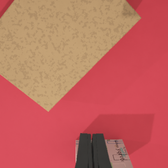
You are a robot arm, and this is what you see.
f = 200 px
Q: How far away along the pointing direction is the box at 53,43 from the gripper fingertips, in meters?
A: 0.101 meters.
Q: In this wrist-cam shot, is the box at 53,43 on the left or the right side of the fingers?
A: Left.
